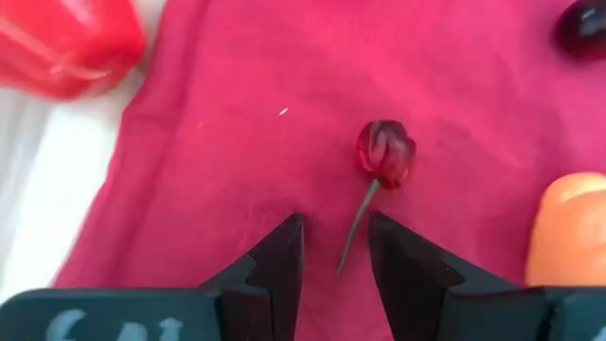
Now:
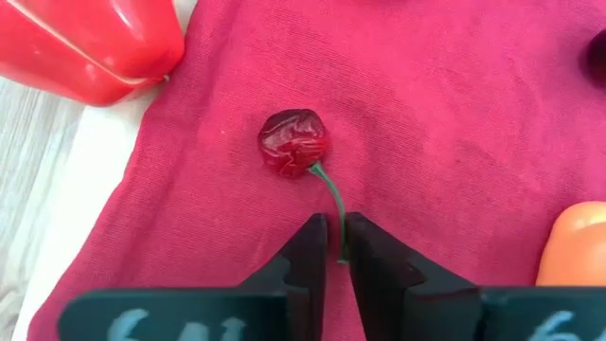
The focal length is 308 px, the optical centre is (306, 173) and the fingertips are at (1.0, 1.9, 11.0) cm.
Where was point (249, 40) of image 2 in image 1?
[221, 37]
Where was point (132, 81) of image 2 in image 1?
[91, 76]
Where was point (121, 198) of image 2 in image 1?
[107, 198]
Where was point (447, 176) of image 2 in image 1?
[431, 156]
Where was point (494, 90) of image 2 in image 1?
[471, 67]
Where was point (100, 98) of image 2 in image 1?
[61, 94]
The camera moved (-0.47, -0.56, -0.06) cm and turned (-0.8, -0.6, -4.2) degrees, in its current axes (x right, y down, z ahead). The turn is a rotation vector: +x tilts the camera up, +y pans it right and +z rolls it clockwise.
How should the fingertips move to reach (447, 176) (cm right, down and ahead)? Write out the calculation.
Match in image 1: (431, 156)
Lens distortion: small
Corrected for the turn = (431, 156) rotated by (0.8, 0.6, 4.2) degrees = (436, 161)
Parallax in y = 161 - 176 = -15 px
Pixels from centre = 161 - 173 = -12 px
Depth = (focal length · move down - pixels from centre · move ahead) / parallax = (308 · (-0.56) - (-12) · (-0.06)) / (-15) = (-172.48 - 0.72) / (-15) = -173.2 / (-15) = 11.5 cm
Right of the camera = (x - centre x) · depth / focal length = (447 - 306) · 11.5 / 308 = 5.3 cm
Down from the camera = (y - centre y) · depth / focal length = (176 - 173) · 11.5 / 308 = 0.1 cm
Offset = (right, down, depth) - fingertips = (5.3, 0.1, 11.5) - (1.0, 1.9, 11.0) = (4.3, -1.8, 0.5) cm
Between the fingers? maybe
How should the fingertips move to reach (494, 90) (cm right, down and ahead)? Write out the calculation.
Match in image 1: (471, 67)
Lens distortion: small
Corrected for the turn = (471, 67) rotated by (0.8, 0.6, 4.2) degrees = (484, 74)
Parallax in y = 74 - 90 = -16 px
Pixels from centre = 74 - 173 = -99 px
Depth = (focal length · move down - pixels from centre · move ahead) / parallax = (308 · (-0.56) - (-99) · (-0.06)) / (-16) = (-172.48 - 5.94) / (-16) = -178.42 / (-16) = 11.2 cm
Right of the camera = (x - centre x) · depth / focal length = (494 - 306) · 11.2 / 308 = 6.8 cm
Down from the camera = (y - centre y) · depth / focal length = (90 - 173) · 11.2 / 308 = -3.0 cm
Offset = (right, down, depth) - fingertips = (6.8, -3.0, 11.2) - (1.0, 1.9, 11.0) = (5.8, -4.9, 0.2) cm
Between the fingers? no
